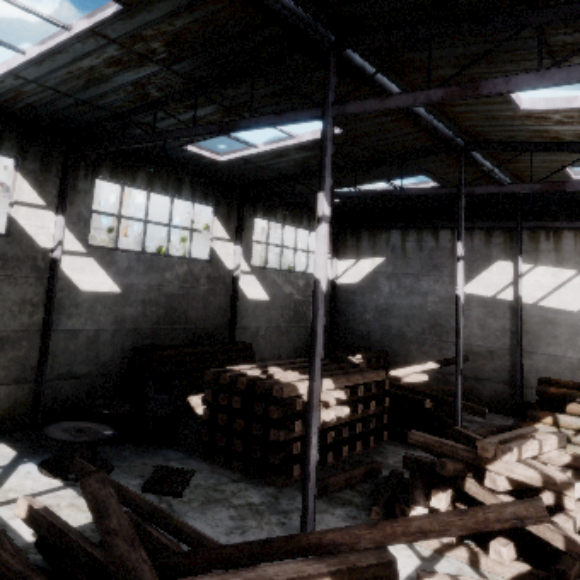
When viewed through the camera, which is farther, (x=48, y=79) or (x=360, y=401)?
(x=360, y=401)

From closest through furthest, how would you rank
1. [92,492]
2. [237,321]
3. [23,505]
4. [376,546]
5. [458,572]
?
[92,492], [376,546], [23,505], [458,572], [237,321]

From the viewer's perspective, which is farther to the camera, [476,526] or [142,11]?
[142,11]

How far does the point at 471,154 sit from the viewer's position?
17225 millimetres

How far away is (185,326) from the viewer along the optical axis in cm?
1859

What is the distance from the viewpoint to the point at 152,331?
17.3 meters

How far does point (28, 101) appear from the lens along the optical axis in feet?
38.0

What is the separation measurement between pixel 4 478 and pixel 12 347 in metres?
3.61

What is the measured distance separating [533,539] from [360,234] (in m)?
17.8

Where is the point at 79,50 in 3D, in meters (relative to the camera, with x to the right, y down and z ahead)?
(-4.03, -4.57, 9.37)

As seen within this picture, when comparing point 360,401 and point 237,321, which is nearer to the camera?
point 360,401

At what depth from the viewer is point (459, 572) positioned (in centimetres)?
989

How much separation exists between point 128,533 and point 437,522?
3.07m

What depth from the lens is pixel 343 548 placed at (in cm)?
637

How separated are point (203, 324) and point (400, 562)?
11.1 metres

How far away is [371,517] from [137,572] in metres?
7.23

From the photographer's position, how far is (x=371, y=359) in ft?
79.1

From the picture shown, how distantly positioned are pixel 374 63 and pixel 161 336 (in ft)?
35.6

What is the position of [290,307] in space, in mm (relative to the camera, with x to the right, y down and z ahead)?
(-163, 615, 24304)

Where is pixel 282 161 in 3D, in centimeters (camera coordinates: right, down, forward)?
(-33, -427, 1763)

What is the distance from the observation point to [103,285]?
15.4 metres

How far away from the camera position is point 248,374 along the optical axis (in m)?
13.8

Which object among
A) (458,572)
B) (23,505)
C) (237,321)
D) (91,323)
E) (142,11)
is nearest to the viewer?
(23,505)
